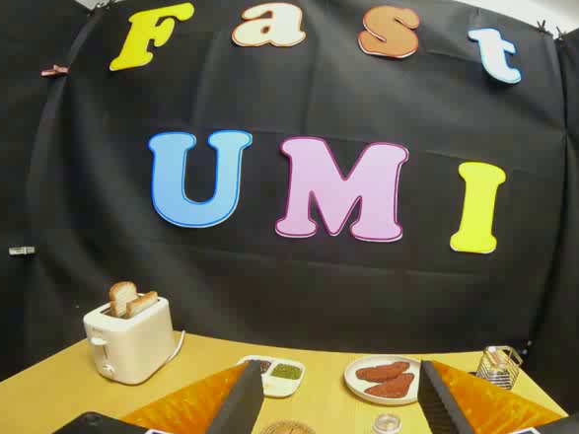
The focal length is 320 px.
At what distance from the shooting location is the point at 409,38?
86.0cm

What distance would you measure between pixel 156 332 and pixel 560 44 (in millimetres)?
1778

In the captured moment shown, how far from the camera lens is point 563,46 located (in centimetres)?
76.7

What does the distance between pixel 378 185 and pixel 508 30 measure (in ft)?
3.091

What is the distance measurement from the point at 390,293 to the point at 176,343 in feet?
1.992

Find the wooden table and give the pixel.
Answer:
(34, 403)

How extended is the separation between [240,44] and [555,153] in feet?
3.715

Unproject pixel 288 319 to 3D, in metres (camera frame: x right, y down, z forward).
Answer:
(-0.010, 0.328, 0.870)

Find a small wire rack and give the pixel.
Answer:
(498, 365)

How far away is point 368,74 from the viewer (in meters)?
0.861

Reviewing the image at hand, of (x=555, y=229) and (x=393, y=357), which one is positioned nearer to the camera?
(x=393, y=357)

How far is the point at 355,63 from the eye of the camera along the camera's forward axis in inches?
33.98

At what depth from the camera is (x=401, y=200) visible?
85.0 cm

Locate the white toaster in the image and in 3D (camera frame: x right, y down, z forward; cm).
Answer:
(129, 339), at (-32.1, 25.9, 52.9)

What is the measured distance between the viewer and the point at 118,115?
906 millimetres

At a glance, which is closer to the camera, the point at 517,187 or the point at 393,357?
the point at 393,357

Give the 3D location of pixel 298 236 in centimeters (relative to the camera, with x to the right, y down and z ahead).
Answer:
(2.3, 5.9, 86.8)

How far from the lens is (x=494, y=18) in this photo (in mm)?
833

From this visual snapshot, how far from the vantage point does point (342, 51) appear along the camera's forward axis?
0.866 meters
